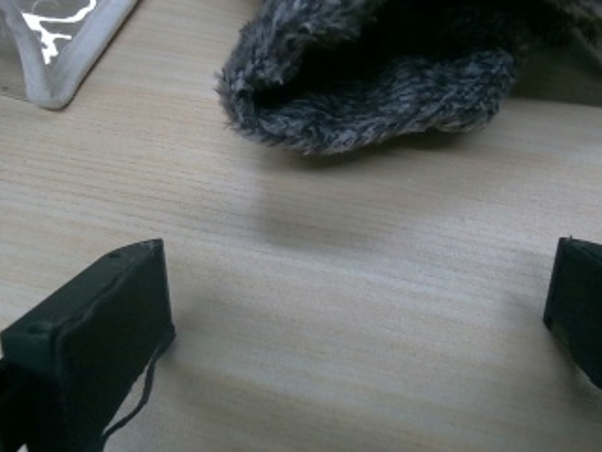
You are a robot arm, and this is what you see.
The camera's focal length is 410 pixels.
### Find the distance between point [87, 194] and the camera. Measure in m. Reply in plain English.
In camera coordinates, point [87, 194] has a depth of 0.122 m.

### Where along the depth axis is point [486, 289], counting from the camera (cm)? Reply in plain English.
The distance from the camera to point [486, 289] is 10.0 cm.

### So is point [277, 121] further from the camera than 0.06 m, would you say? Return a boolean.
true

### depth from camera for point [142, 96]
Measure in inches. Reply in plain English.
From the lens, point [142, 96] is about 5.5 in away.

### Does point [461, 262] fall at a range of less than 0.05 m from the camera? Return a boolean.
false

